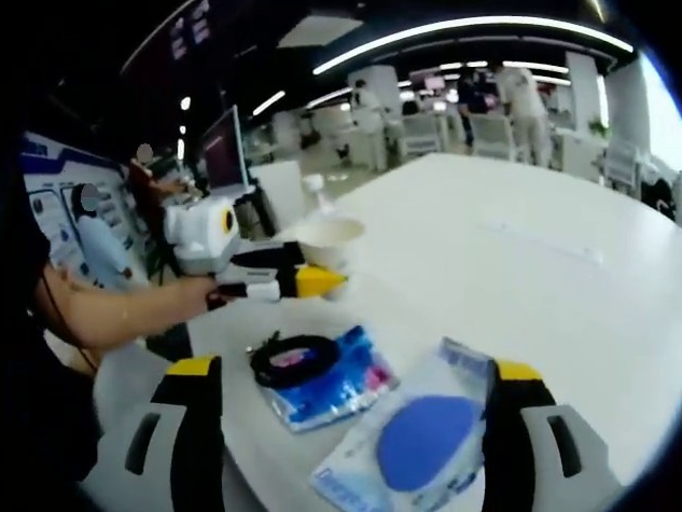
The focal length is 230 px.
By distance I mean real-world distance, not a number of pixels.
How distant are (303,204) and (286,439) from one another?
206.4 centimetres

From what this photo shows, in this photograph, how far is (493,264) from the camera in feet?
1.033

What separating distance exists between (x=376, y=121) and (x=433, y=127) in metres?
1.008

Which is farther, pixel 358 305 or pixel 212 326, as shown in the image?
pixel 212 326

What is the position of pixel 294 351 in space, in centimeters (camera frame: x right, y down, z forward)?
(-6.5, 13.2, 29.1)

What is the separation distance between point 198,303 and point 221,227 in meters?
0.098

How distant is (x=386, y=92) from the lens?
3.897m

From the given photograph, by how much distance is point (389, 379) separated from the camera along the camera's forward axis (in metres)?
0.216

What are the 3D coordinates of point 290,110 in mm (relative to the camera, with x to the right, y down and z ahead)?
(-1207, -3375, 4432)

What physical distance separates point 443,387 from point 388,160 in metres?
3.699

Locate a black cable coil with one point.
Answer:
(306, 370)

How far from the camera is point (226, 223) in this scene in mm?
215

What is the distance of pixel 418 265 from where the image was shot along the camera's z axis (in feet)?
1.210

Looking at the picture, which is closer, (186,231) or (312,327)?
(186,231)

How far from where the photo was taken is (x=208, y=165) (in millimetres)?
692

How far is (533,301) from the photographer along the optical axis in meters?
0.231

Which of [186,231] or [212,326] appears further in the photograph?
[212,326]

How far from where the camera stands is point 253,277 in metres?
0.215
